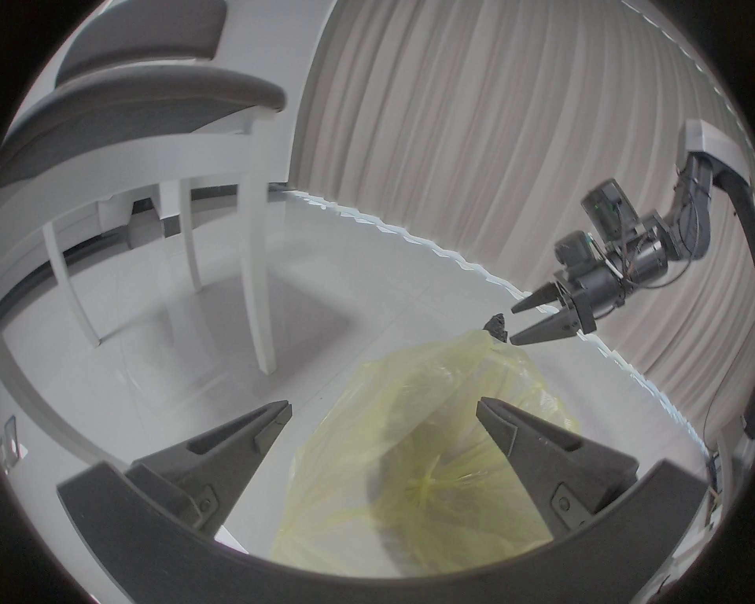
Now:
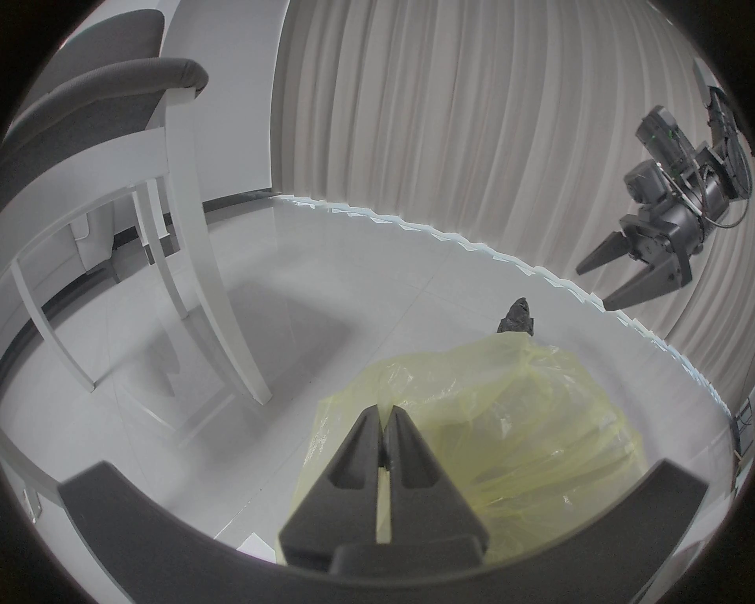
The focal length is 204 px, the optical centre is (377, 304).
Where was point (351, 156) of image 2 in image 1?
[367, 165]
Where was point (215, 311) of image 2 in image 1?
[253, 285]
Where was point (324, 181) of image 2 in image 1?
[338, 185]
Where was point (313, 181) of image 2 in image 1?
[328, 183]
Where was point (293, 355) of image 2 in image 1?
[297, 337]
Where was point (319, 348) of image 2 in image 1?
[321, 335]
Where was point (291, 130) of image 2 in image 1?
[314, 131]
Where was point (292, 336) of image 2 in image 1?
[298, 321]
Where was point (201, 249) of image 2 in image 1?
[255, 234]
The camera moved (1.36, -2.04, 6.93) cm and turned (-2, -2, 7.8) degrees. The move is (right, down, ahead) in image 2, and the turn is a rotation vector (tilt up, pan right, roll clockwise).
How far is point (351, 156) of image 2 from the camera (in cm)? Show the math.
Same point in image 1: (367, 165)
Lens distortion: too large to triangulate
Depth by eye ≈ 122.4 cm
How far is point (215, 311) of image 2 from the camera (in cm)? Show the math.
Same point in image 1: (253, 285)
Lens distortion: too large to triangulate
Depth by eye ≈ 18.5 cm
